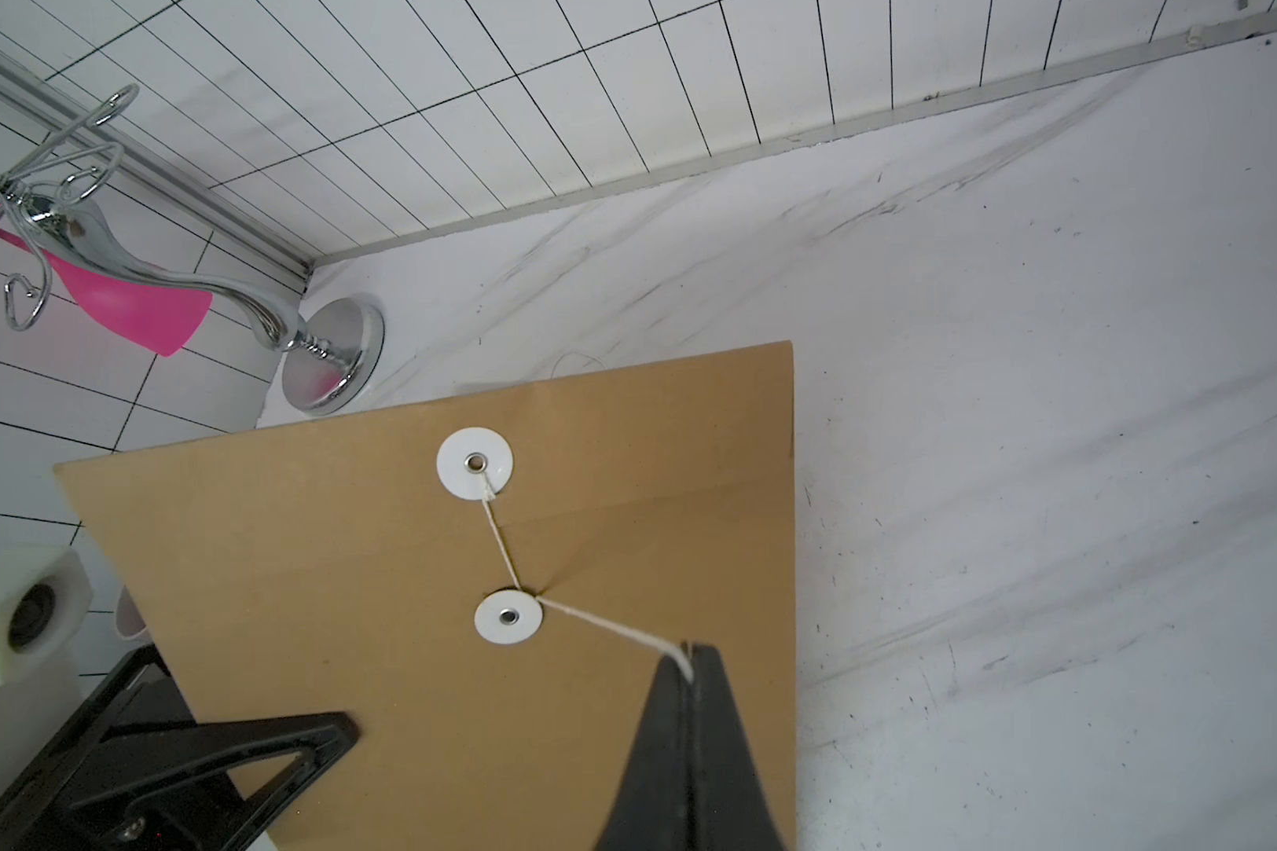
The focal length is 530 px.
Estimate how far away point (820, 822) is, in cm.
32.7
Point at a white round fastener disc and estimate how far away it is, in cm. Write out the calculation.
Pixel: (475, 453)
Edges: (439, 478), (509, 447)
Apparent span = sqrt((509 - 439)^2 + (478 - 447)^2) = 77 px
Real span: about 2.6 cm
Distance = focal length * real span / apparent span = 530 * 2.6 / 77 = 17.9 cm
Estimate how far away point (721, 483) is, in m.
0.188
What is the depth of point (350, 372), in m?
0.640
